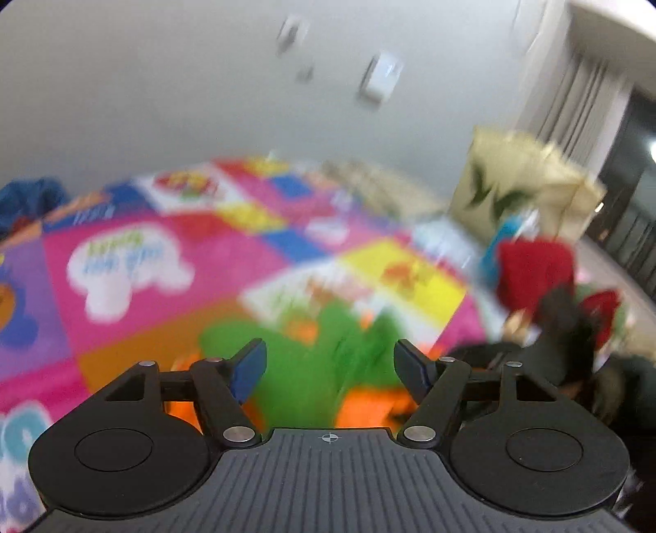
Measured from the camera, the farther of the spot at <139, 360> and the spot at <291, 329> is the spot at <291, 329>.
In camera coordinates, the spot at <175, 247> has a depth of 0.331m.
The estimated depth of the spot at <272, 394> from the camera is 0.212m.
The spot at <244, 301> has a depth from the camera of 0.307m.
